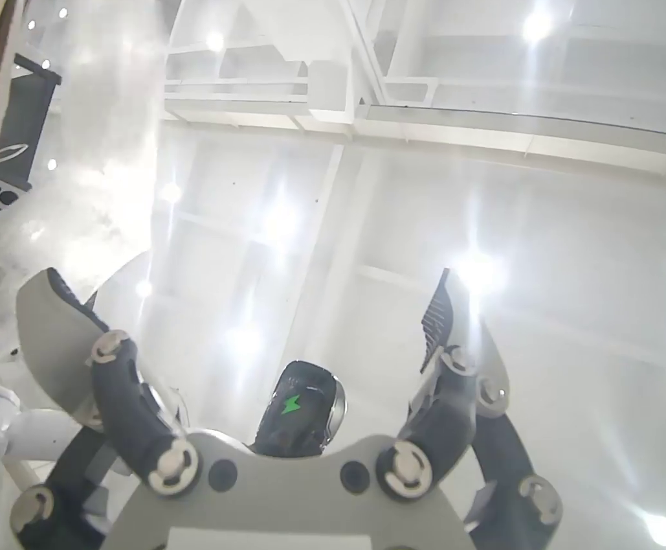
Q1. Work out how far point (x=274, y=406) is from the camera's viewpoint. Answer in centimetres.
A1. Its depth is about 70.8 centimetres.

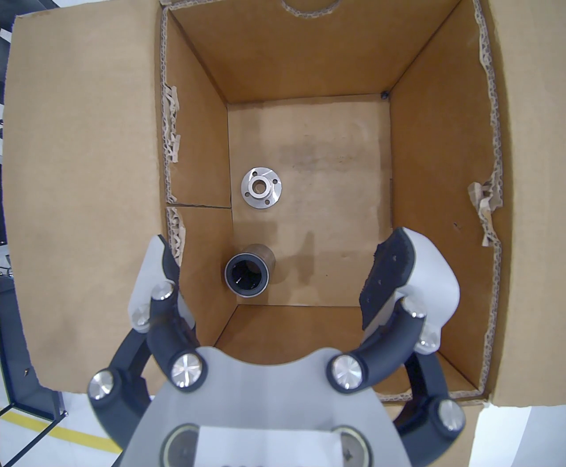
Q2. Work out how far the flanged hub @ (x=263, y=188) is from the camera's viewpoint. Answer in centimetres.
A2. Its depth is about 29.3 centimetres.

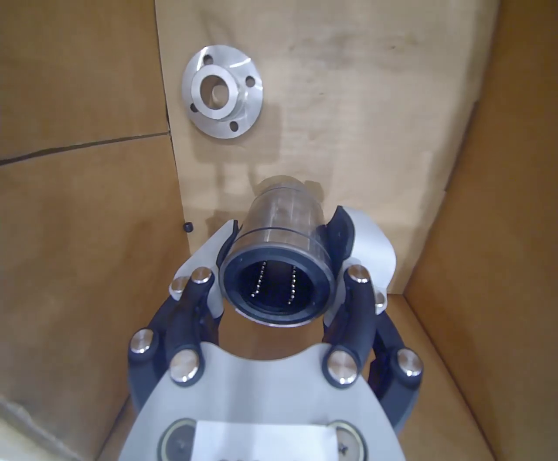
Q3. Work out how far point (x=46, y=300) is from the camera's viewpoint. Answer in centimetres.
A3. Its depth is about 7.9 centimetres.

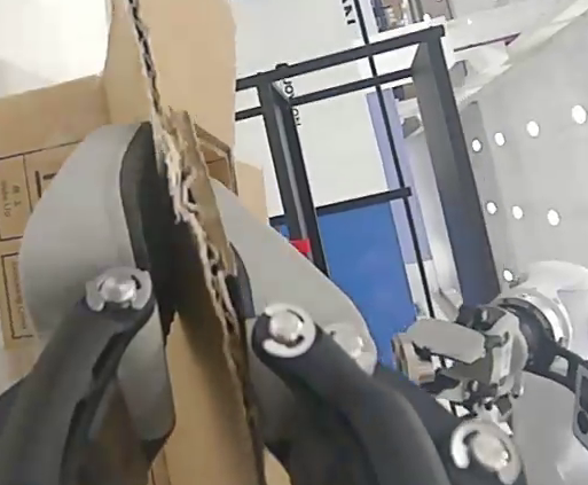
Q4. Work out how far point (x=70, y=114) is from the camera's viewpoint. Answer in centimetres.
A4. Its depth is about 16.7 centimetres.

